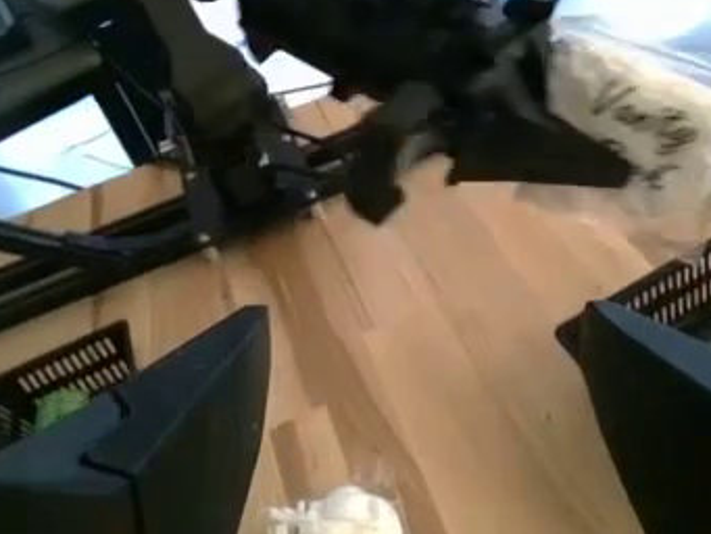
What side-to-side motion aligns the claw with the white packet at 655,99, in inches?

4.1 to the right

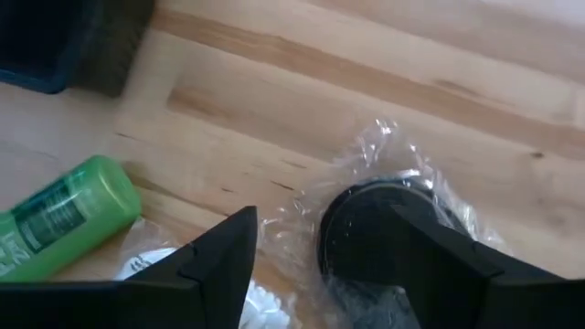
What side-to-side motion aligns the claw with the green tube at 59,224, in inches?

4.8 to the left

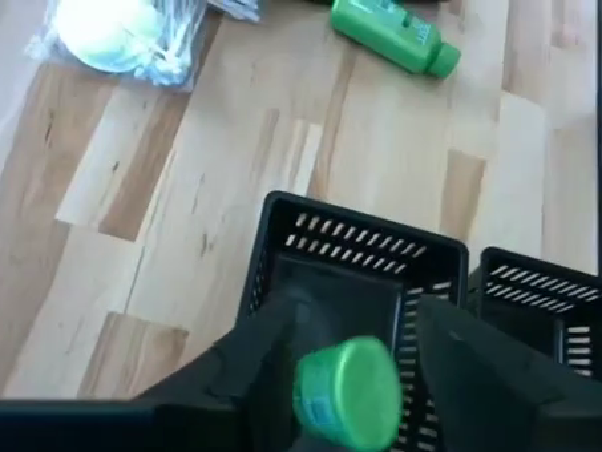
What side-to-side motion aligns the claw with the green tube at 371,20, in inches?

1.2 to the right

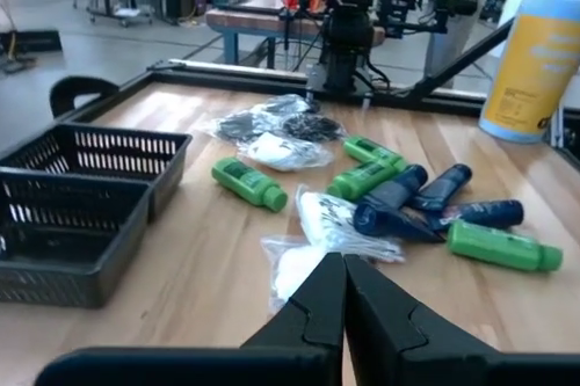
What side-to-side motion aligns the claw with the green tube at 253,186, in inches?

2.7 to the left

